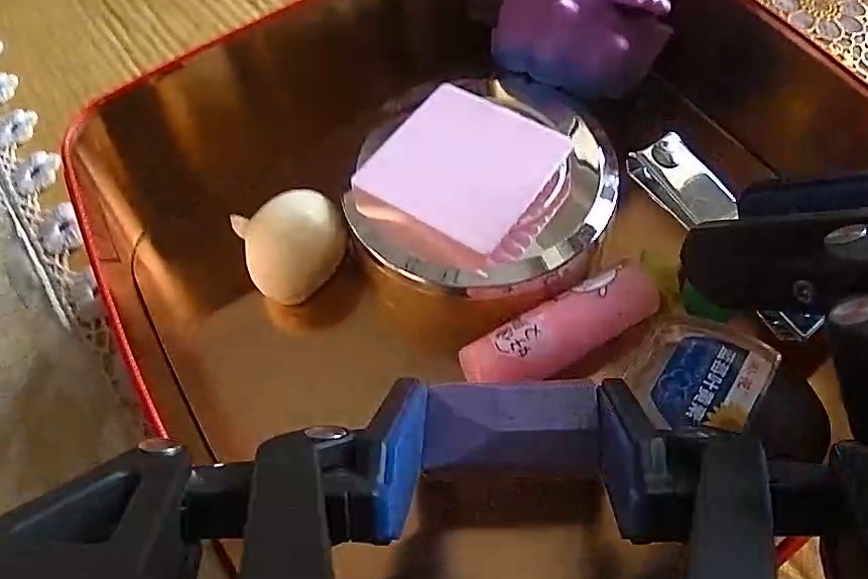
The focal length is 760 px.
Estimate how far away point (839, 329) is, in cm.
8.8
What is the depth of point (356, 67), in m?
0.227
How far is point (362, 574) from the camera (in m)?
0.167
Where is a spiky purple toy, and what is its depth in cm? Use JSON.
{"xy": [581, 19], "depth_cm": 20.7}
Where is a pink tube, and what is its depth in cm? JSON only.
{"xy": [564, 322], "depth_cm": 18.3}
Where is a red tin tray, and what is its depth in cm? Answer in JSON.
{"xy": [115, 292], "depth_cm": 15.3}
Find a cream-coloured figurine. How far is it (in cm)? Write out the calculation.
Position in the image: (293, 243)
Opposite edges: (272, 197), (317, 291)
Span in pixels = sqrt((317 - 272)**2 + (291 - 197)**2) = 104 px
True span ~ 2.8 cm
Depth = focal length * true span / span in pixels = 760 * 2.8 / 104 = 20.5 cm
